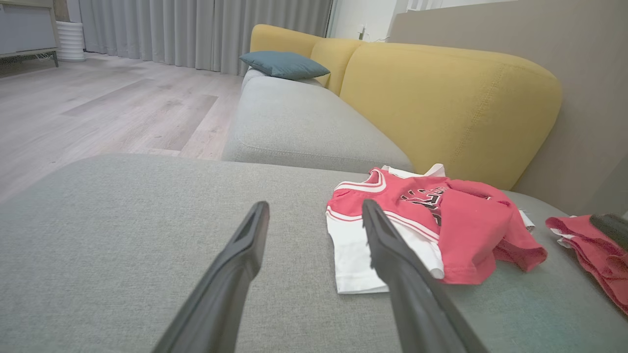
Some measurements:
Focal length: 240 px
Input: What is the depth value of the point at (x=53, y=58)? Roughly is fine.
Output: 203 cm.
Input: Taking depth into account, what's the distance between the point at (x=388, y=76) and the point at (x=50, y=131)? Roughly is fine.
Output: 160 cm.
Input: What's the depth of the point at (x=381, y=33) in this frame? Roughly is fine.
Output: 177 cm.
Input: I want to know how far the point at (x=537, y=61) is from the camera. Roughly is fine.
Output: 73 cm.
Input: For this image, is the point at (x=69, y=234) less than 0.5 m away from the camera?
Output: Yes.
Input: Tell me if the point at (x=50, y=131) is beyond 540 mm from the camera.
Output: Yes.
